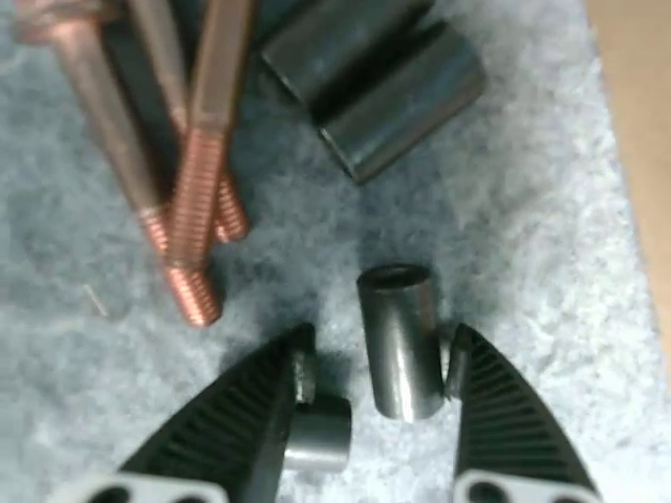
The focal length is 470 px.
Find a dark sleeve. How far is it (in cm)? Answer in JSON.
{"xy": [402, 340], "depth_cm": 10.9}
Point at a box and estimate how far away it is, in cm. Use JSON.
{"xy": [637, 116], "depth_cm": 10.6}
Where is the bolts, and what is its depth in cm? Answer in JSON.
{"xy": [194, 201], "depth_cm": 9.3}
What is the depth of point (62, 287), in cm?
10.9
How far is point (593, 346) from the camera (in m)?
0.13
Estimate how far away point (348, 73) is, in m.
0.10
